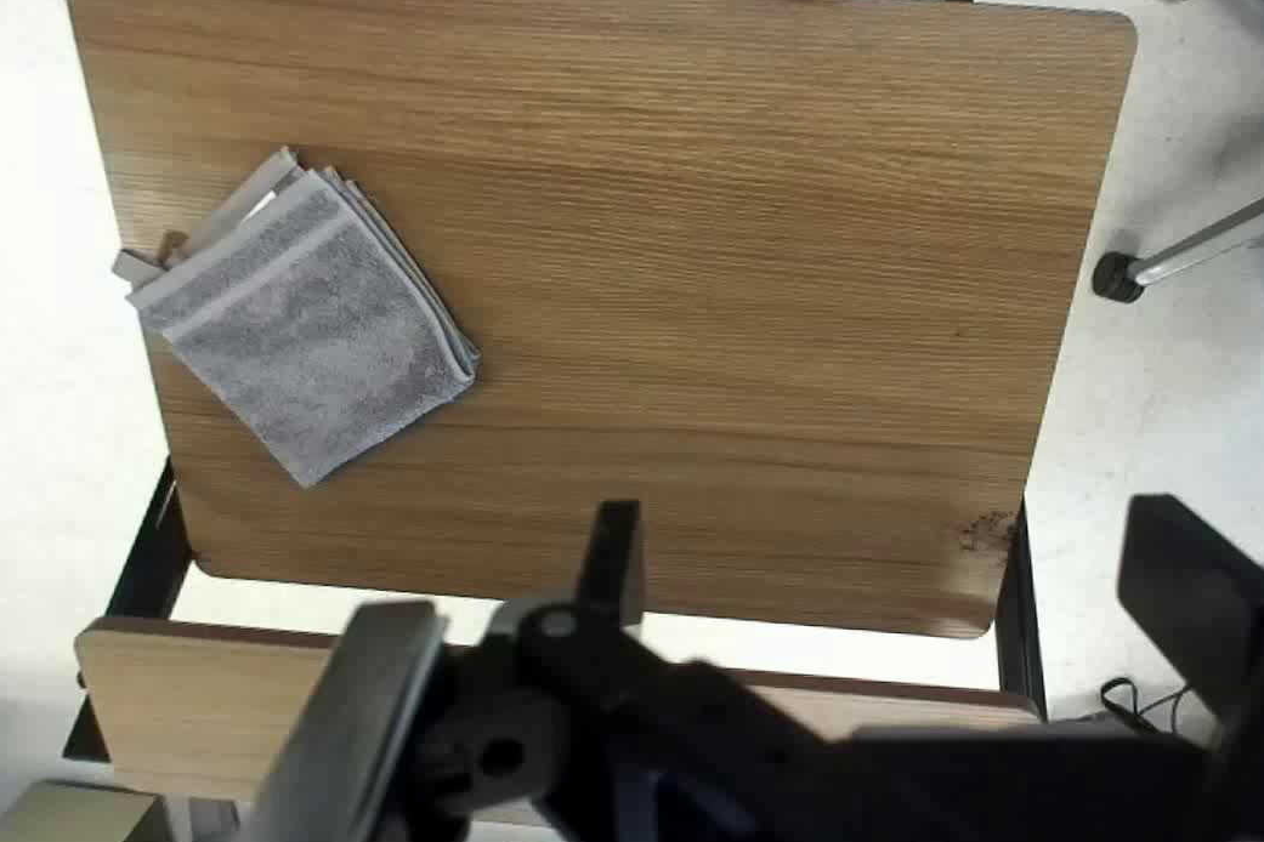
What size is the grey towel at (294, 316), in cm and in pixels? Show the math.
True size ≈ 17.7 cm
Edges: (219, 208), (382, 443)
Size in pixels = √((382 − 219)² + (443 − 208)²) = 286 px
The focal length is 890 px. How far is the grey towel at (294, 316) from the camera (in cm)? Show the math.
Depth = focal length × true size / size in pixels = 890 × 17.7 / 286 = 55.1 cm
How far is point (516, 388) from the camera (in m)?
0.61
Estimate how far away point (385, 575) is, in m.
0.68
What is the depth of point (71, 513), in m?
1.51
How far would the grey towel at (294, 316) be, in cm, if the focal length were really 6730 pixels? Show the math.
Depth = focal length × true size / size in pixels = 6730 × 17.7 / 286 = 416.5 cm
